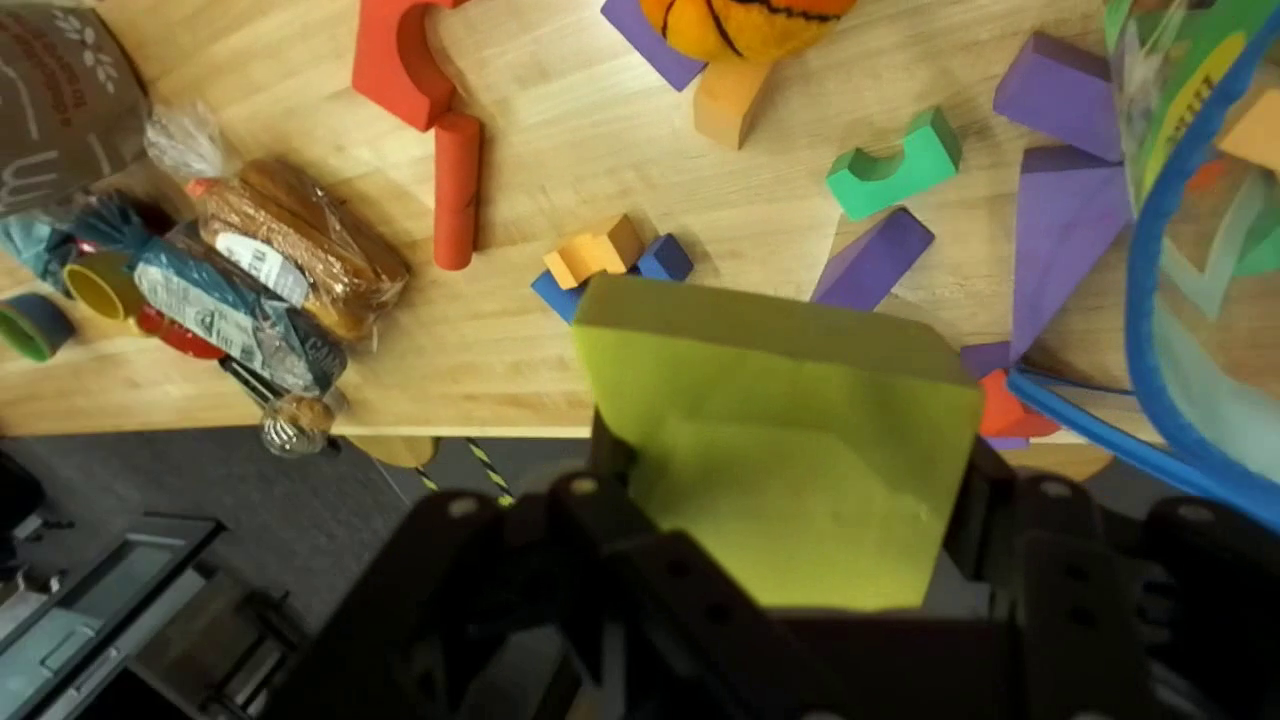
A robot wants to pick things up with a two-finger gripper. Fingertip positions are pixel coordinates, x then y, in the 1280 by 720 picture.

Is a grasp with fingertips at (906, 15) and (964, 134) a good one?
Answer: No

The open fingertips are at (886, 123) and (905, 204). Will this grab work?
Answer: Yes

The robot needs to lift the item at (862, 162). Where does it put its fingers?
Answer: [[829, 163], [970, 145]]

